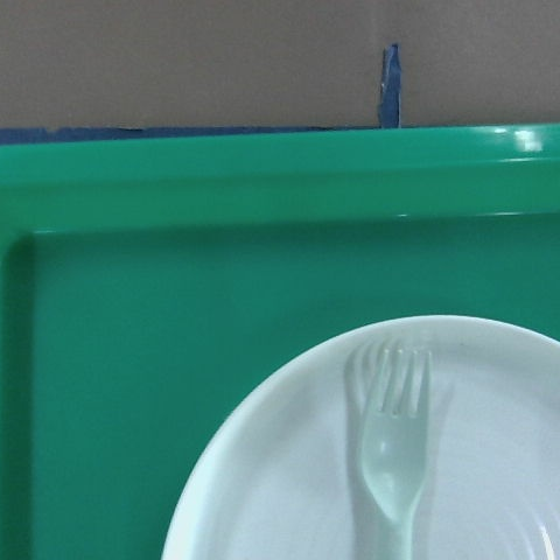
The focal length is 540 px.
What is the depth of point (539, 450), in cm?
19.4
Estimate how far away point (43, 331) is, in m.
0.201
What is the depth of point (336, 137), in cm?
18.1
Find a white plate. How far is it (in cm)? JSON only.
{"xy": [536, 475], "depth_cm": 19.4}
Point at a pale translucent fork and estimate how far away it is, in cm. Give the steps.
Pixel: (391, 457)
Opposite edges: (358, 452), (426, 455)
Size in the image = sqrt((426 - 358)^2 + (455 - 452)^2) = 68 px
Actual size ≈ 2.4 cm
Depth = focal length * actual size / size in the image = 540 * 2.4 / 68 = 19.1 cm
